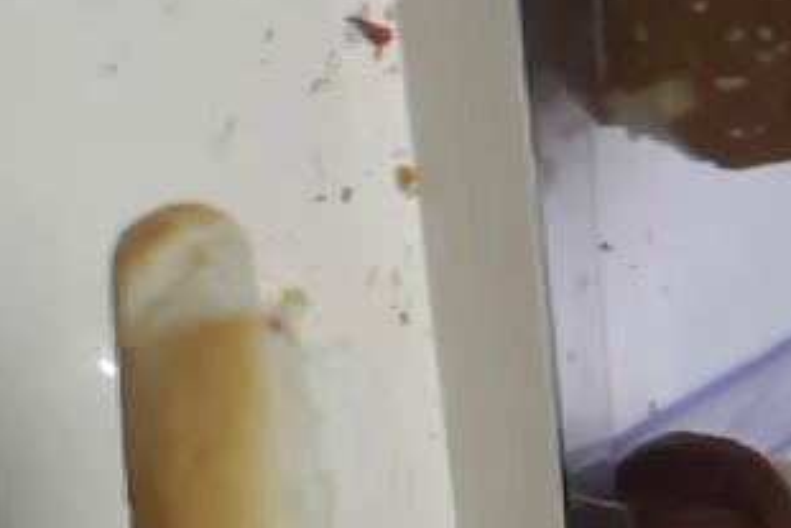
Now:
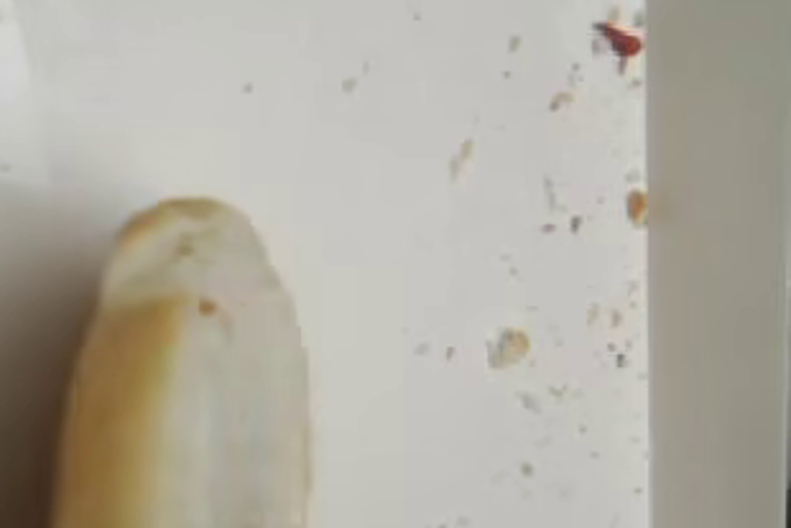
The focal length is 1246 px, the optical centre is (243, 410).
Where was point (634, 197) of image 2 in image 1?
[402, 171]
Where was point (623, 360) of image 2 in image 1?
[406, 318]
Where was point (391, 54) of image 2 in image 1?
[149, 45]
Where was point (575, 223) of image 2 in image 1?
[345, 193]
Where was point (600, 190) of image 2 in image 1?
[368, 164]
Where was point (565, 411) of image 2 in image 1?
[351, 365]
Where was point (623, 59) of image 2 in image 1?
[378, 48]
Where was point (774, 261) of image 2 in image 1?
[523, 221]
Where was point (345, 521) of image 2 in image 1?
hidden
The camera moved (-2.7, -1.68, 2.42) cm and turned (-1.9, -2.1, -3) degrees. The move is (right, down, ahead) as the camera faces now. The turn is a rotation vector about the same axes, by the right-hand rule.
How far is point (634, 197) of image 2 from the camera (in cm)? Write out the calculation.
Match in image 1: (402, 171)
Lens distortion: small
With the camera's turn undone = (402, 171) rotated by (1.9, 2.1, 3) degrees = (463, 136)
Parallax in x = 463 - 634 = -171 px
Pixels from centre = 463 - 243 = 220 px
Depth = (focal length * move right - pixels from centre * move ahead) / parallax = (1246 * (-2.7) - 220 * 2.42) / (-171) = (-3364.2 - 532.4) / (-171) = -3896.6 / (-171) = 22.8 cm
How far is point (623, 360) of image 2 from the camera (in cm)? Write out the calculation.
Match in image 1: (406, 318)
Lens distortion: small
With the camera's turn undone = (406, 318) rotated by (1.9, 2.1, 3) degrees = (459, 286)
Parallax in x = 459 - 623 = -164 px
Pixels from centre = 459 - 243 = 216 px
Depth = (focal length * move right - pixels from centre * move ahead) / parallax = (1246 * (-2.7) - 216 * 2.42) / (-164) = (-3364.2 - 522.72) / (-164) = -3886.92 / (-164) = 23.7 cm
